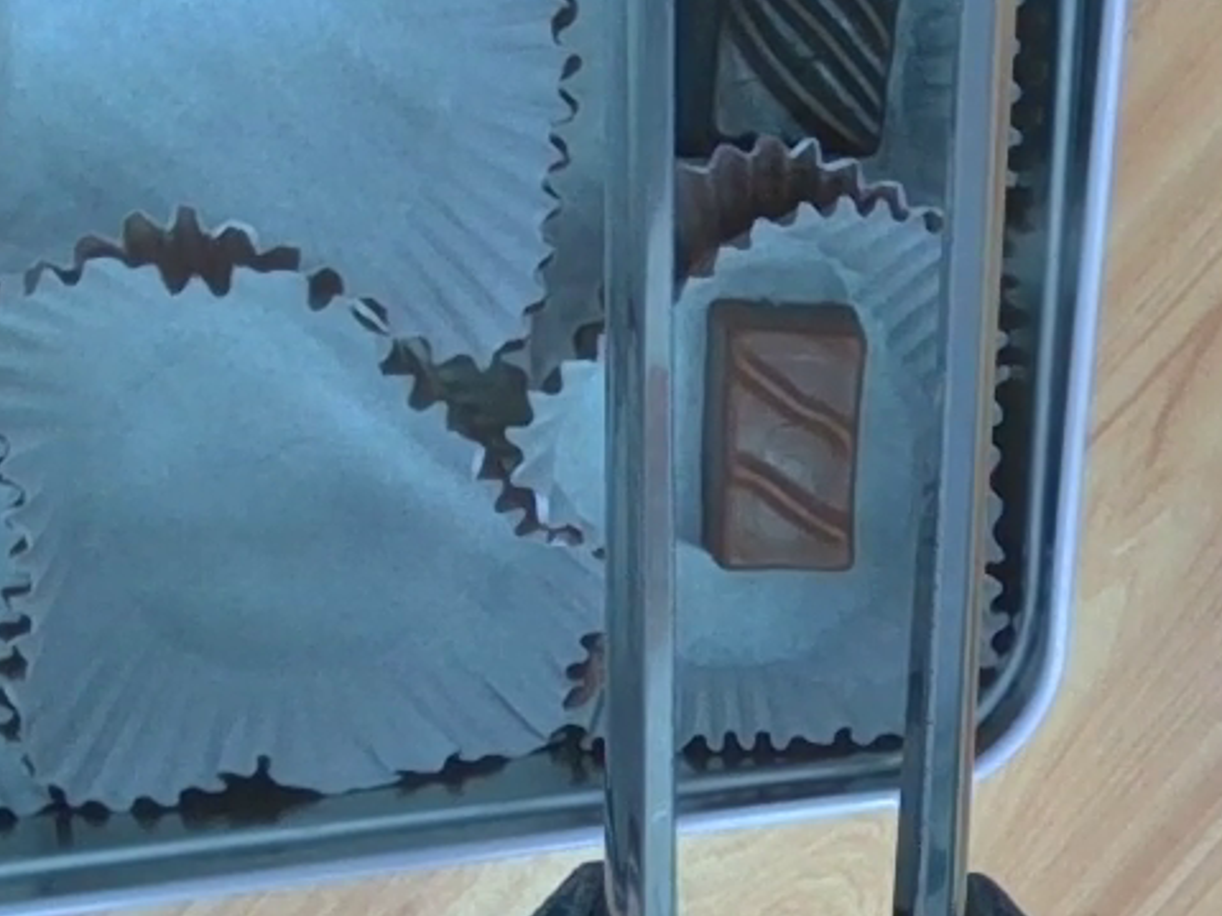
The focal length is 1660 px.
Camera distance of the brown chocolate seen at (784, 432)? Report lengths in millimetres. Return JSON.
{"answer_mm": 216}

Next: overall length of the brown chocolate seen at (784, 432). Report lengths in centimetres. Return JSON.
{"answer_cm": 3.5}

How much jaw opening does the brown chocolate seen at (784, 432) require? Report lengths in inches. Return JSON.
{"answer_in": 0.8}

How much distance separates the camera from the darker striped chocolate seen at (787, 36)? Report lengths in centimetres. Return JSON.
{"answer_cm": 19.7}

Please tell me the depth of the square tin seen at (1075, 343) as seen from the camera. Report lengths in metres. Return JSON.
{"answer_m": 0.188}

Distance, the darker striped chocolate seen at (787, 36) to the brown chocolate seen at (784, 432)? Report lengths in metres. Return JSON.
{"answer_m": 0.048}

